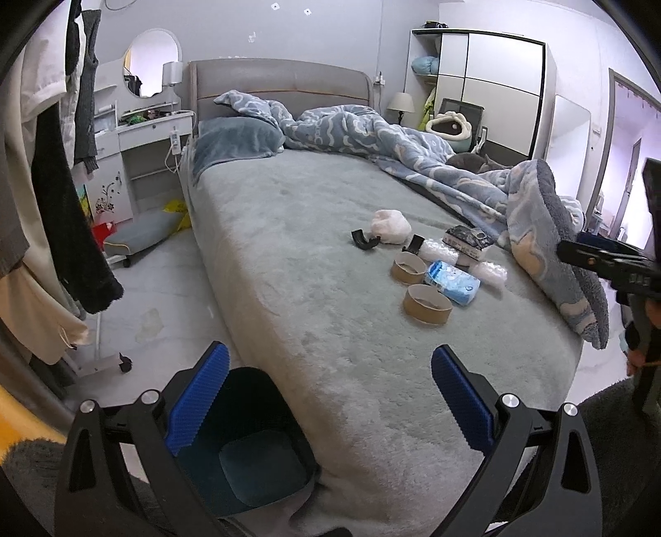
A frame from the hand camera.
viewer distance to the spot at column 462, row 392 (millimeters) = 78
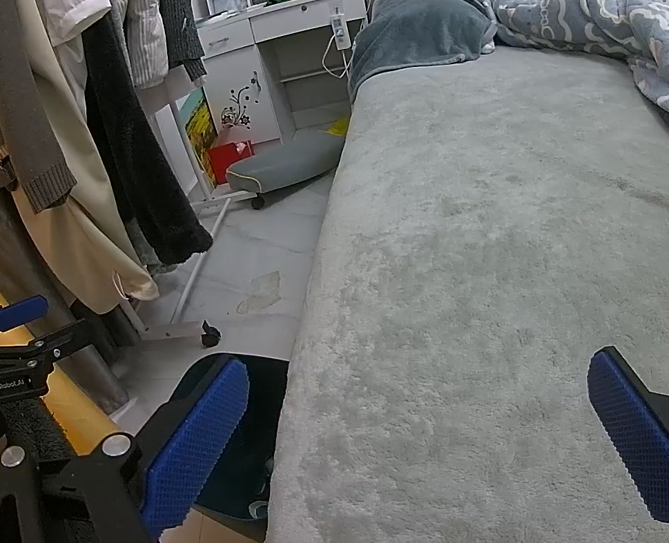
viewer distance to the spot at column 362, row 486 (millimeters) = 231
